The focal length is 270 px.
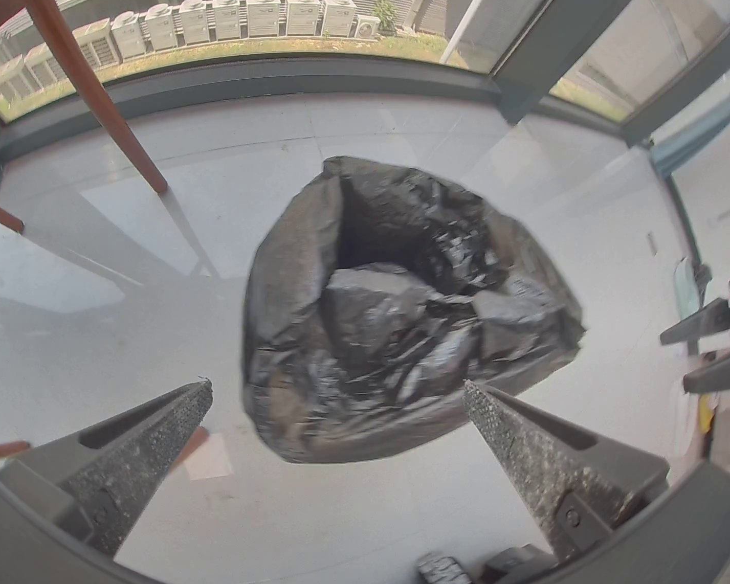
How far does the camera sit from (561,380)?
0.580 meters

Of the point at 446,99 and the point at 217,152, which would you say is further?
the point at 446,99

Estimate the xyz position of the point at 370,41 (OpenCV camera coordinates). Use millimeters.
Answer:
(33, -596, 477)

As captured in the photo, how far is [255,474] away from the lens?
13.86 inches

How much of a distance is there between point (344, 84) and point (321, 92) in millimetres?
59

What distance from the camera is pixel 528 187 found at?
67.3cm

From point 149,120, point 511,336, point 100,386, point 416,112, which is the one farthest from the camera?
point 416,112

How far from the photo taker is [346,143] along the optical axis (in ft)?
1.670

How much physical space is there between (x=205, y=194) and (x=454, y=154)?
57.6 cm

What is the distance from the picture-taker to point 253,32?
36.4 centimetres

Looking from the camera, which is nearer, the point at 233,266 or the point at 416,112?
the point at 233,266

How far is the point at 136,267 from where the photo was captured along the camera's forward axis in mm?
342

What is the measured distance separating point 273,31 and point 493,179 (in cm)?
63.4

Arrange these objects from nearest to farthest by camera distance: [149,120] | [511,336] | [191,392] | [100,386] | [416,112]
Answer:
[191,392]
[511,336]
[100,386]
[149,120]
[416,112]

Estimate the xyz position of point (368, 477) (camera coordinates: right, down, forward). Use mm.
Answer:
(13, 311, 405)

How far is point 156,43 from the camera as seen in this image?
28.6 centimetres

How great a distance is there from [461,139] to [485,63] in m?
0.337

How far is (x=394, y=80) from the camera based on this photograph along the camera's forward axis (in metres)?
0.541

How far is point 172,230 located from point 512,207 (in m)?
0.763

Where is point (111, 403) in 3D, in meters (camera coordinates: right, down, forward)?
(-0.386, 0.191, 0.294)

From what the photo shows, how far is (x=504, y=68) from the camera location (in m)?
0.628

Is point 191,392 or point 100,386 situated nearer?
point 191,392

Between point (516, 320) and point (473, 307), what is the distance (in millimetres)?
31
